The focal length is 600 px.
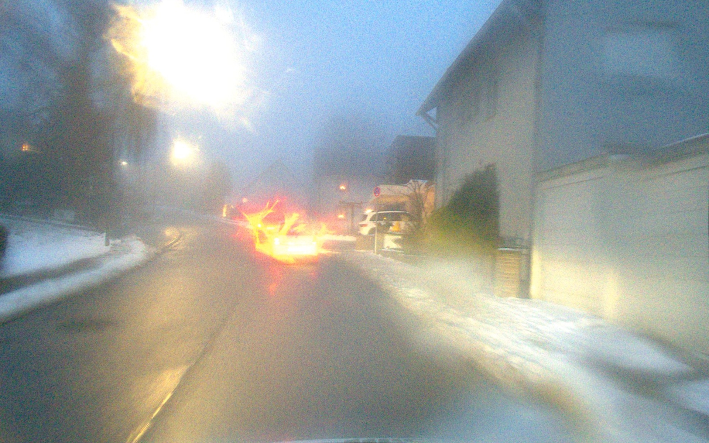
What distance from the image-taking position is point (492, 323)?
8.51m

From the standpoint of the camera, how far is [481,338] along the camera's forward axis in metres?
7.36

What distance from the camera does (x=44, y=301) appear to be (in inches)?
381

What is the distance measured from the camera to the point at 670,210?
7544 mm

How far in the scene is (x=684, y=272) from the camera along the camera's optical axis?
7237 mm

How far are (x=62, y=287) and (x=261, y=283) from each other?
4360 millimetres

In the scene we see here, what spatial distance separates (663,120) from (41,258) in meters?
16.5

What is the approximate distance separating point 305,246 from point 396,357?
43.0 ft

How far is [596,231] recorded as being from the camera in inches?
369

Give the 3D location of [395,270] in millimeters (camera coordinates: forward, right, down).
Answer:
(16917, 997, 1414)

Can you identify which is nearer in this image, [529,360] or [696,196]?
[529,360]

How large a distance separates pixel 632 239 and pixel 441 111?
1863cm

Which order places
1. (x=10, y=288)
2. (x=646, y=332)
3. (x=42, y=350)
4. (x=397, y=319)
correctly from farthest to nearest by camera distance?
1. (x=10, y=288)
2. (x=397, y=319)
3. (x=646, y=332)
4. (x=42, y=350)

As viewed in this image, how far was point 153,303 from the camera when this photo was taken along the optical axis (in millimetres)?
10348

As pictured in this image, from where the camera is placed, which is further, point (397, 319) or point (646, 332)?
point (397, 319)

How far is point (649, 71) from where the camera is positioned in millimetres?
14567

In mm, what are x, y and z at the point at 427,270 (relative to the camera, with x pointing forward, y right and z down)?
(17027, 1907, 1429)

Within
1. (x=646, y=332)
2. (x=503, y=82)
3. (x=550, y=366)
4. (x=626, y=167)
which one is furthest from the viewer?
(x=503, y=82)

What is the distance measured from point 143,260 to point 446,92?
524 inches

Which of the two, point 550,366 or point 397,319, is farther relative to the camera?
point 397,319

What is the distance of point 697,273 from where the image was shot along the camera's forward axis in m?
6.99

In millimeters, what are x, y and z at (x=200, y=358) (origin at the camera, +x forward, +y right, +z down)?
(6593, -1765, 1480)

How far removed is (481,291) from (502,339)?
451 cm
